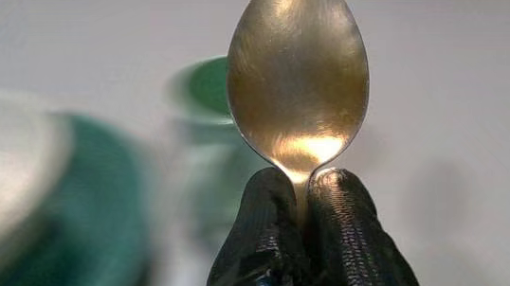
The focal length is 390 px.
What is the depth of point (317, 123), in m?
0.114
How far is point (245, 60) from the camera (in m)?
0.115
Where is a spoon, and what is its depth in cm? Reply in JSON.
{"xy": [297, 63], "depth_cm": 11.5}
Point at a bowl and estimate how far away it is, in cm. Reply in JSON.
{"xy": [2, 179], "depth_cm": 21.5}
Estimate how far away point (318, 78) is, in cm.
11.5
